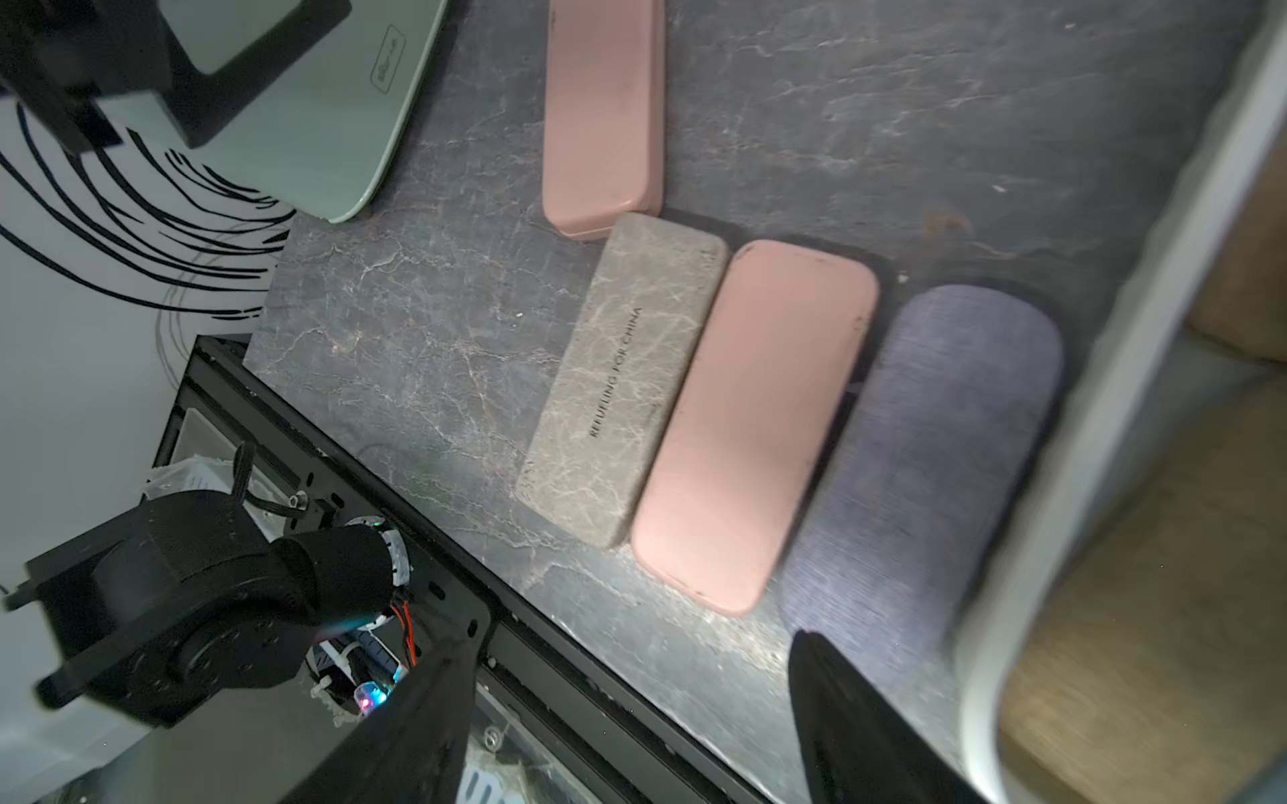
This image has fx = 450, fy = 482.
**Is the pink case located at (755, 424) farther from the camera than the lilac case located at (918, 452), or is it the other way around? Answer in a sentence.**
Ranking the pink case located at (755, 424) and the lilac case located at (918, 452) by depth, the farther comes out as the pink case.

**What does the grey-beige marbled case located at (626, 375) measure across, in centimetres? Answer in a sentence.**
The true width of the grey-beige marbled case located at (626, 375) is 6.5cm.

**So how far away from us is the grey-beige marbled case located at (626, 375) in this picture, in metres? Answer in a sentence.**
Seen from the camera, the grey-beige marbled case located at (626, 375) lies at a depth of 0.231m.

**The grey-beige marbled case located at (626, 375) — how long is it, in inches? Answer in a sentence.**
The physical length of the grey-beige marbled case located at (626, 375) comes to roughly 6.2in.

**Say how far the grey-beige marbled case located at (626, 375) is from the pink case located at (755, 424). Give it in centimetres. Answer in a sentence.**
As the crow flies, the grey-beige marbled case located at (626, 375) to the pink case located at (755, 424) is 6.8cm.

